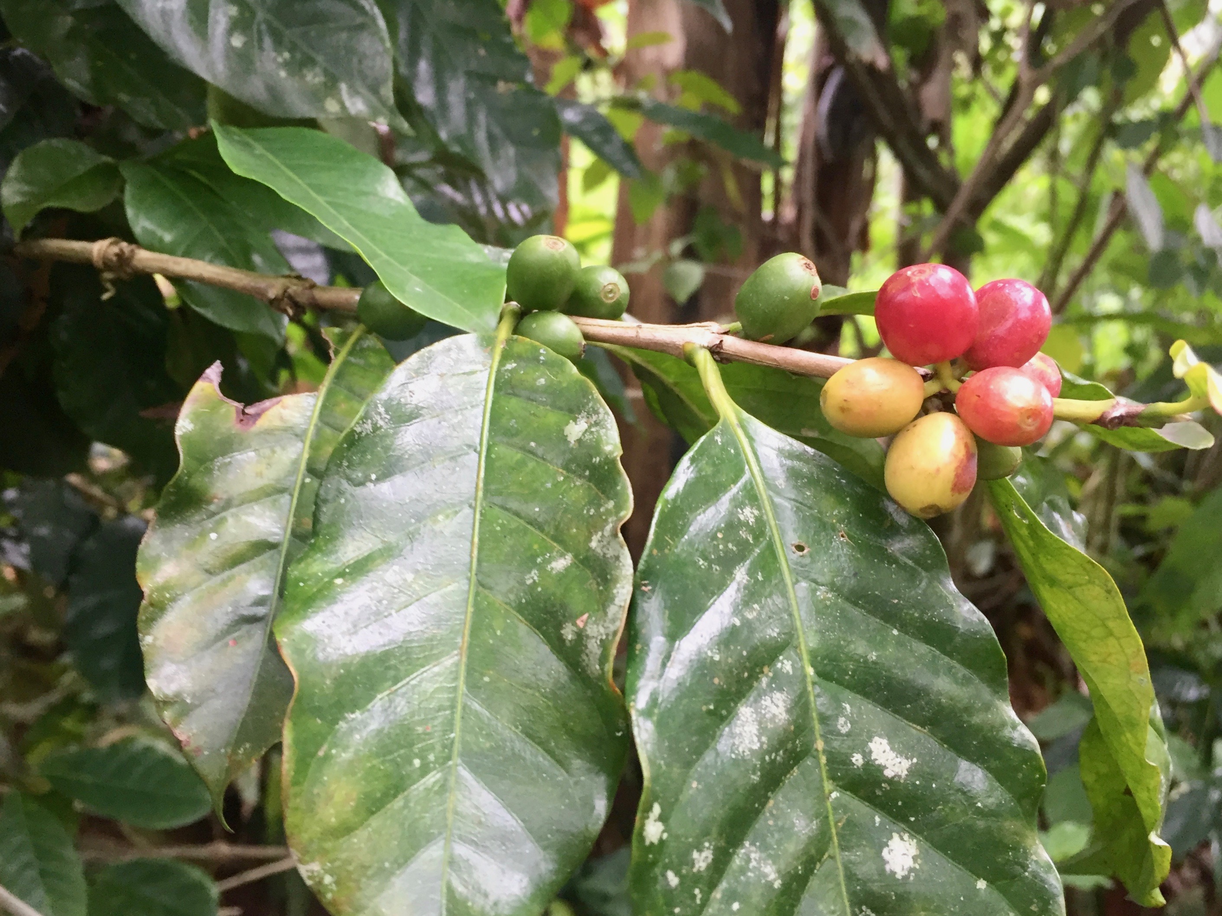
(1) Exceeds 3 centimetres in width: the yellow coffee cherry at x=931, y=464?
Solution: no
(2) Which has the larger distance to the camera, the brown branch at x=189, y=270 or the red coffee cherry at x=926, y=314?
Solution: the brown branch
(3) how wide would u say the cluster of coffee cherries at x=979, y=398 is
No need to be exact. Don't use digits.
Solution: three centimetres
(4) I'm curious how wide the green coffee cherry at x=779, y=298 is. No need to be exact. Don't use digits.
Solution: one centimetre
